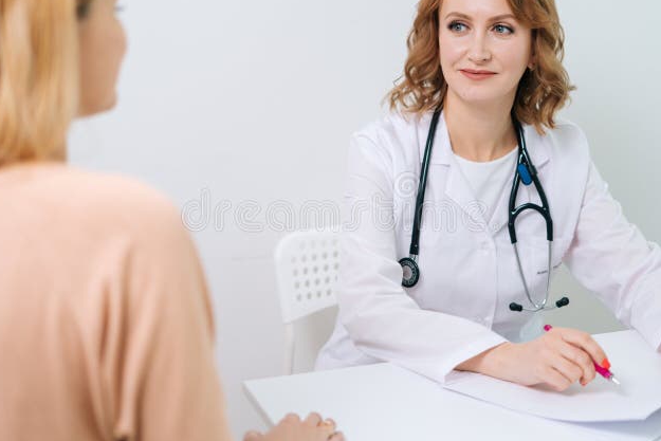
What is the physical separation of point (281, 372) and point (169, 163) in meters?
0.65

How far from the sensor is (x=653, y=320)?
4.25 ft

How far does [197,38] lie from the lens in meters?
1.81

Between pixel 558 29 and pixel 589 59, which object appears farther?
pixel 589 59

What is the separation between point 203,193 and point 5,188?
4.39ft

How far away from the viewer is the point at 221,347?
1.99 metres

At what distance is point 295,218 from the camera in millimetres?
1993

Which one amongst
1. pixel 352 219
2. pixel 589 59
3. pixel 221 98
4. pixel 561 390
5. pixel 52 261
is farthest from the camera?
pixel 589 59

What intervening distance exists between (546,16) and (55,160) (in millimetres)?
1178

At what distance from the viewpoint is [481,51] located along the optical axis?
4.90 feet

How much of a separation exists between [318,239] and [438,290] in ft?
0.96

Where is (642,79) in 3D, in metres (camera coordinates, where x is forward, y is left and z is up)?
(2.27, -0.95, 0.43)

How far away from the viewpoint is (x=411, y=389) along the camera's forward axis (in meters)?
1.09

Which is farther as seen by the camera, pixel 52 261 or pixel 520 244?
pixel 520 244

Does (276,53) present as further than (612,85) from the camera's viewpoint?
No

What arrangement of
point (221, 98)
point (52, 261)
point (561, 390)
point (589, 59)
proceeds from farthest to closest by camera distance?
1. point (589, 59)
2. point (221, 98)
3. point (561, 390)
4. point (52, 261)

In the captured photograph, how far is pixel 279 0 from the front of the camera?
1852 millimetres

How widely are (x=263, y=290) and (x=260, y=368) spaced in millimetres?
218

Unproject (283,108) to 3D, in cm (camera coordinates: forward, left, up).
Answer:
(192, 12, 29)

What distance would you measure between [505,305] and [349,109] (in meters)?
0.70

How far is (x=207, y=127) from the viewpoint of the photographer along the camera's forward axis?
1.86 meters

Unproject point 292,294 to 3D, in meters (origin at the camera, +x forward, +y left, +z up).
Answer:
(1.63, 0.08, -0.16)

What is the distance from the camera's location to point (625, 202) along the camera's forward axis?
92.6 inches
